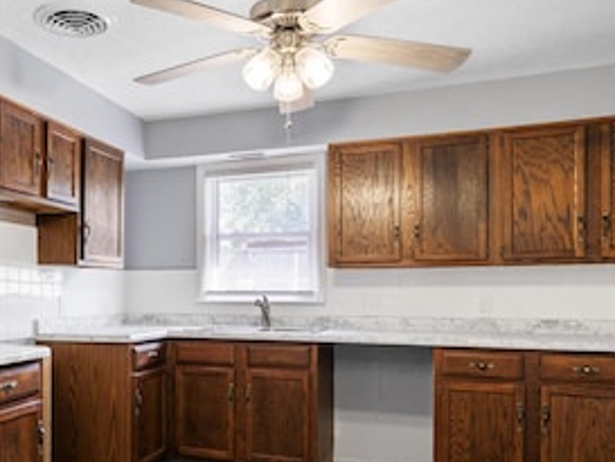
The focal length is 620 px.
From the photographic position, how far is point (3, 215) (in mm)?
3460

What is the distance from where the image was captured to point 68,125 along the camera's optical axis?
3.59m

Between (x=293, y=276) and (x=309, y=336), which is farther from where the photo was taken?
(x=293, y=276)

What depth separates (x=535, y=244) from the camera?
13.1ft

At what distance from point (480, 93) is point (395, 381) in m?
1.89

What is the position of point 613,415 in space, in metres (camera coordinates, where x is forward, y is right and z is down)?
(3.46, 1.51, 0.96)

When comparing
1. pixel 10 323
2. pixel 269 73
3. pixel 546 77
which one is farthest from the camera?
pixel 546 77

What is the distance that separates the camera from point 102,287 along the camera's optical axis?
449cm

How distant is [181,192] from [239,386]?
1.71m

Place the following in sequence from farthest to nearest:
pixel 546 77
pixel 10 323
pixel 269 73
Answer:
pixel 546 77 → pixel 10 323 → pixel 269 73

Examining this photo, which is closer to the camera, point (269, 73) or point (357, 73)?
point (269, 73)

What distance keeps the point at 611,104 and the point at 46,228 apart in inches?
134

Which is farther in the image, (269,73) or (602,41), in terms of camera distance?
(602,41)

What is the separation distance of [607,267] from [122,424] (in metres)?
3.03

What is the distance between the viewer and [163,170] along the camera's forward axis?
16.1ft

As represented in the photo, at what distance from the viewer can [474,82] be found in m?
4.20

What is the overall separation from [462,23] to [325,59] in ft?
3.73

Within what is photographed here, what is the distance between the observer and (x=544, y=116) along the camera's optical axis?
410 centimetres

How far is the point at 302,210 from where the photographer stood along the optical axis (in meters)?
4.66

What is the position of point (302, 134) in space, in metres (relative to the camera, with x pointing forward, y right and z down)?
(4.42, -0.08, -0.64)

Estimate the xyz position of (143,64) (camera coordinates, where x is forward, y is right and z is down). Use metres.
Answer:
(3.53, -0.95, -0.94)

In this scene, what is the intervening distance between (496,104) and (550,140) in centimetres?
38

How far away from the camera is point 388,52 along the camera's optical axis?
2651mm
